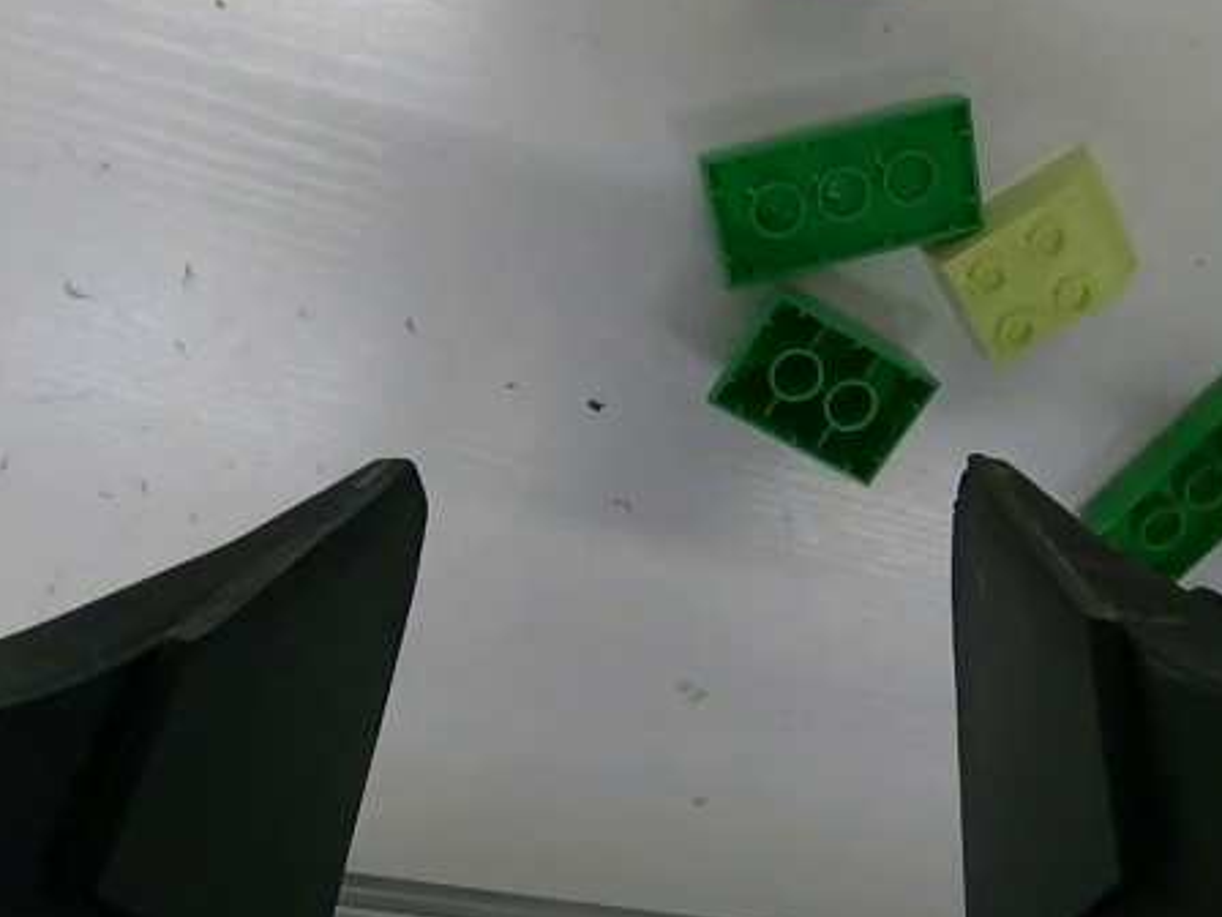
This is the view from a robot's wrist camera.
> Suppose the pale yellow-green studded plastic brick at 1054,257 and the dark green lego at 825,386 swapped spots. In the image, which side of the pale yellow-green studded plastic brick at 1054,257 would the dark green lego at 825,386 then be on: left or right?
[a] left
[b] right
[b]
> If you were aiming the camera, would you swing it left or right to put the pale yellow-green studded plastic brick at 1054,257 dead centre?
[a] right
[b] left
[a]
> To spot the dark green lego at 825,386 near the beginning of an edge-to-edge sweep of the photo, should the sweep begin at the left or right edge?
[a] right
[b] left
[a]
> If y counts upward from the bottom of the image, does max(y of the dark green lego at 825,386, y of the dark green top brick at 871,184) equal the y of the dark green lego at 825,386?
[a] no
[b] yes
[a]
> If a curtain were drawn across the photo starting from the left edge, would the dark green top brick at 871,184 be hidden before the centre is?
[a] no
[b] yes
[a]
